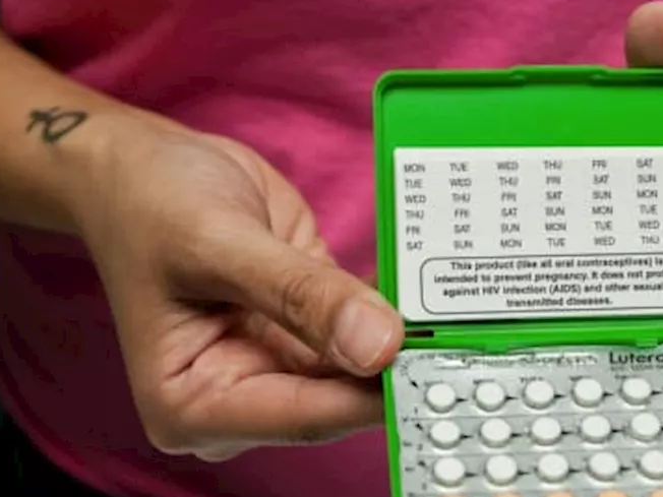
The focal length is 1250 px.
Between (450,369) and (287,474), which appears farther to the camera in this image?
(287,474)

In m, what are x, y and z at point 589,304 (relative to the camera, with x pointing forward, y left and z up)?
(0.33, -0.07, -0.01)

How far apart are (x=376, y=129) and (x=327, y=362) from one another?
0.21ft

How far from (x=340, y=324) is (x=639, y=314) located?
0.08 meters

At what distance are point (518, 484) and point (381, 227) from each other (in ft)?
0.25

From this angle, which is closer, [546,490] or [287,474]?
[546,490]

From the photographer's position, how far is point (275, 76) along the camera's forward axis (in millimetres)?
411

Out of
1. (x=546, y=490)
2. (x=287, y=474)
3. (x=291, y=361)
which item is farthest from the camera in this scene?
(x=287, y=474)

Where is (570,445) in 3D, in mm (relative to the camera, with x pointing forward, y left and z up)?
(309, -60, -50)

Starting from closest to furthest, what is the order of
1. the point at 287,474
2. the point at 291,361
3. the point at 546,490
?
the point at 546,490 < the point at 291,361 < the point at 287,474

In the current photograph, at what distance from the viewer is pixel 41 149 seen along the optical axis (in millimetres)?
408

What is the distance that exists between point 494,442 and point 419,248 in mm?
55

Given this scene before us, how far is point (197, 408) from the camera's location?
0.34 m

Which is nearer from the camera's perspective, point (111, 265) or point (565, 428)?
point (565, 428)

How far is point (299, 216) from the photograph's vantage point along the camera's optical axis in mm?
396

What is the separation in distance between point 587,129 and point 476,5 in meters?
0.08

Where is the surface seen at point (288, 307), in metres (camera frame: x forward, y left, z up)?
(0.32, 0.01, -0.01)

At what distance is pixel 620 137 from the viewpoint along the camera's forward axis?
34 centimetres

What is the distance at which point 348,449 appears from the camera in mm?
440

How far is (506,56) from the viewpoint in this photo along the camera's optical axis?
40 centimetres

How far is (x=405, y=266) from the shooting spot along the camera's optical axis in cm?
33

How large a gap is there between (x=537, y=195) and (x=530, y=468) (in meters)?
0.07

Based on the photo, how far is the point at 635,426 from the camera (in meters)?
0.31
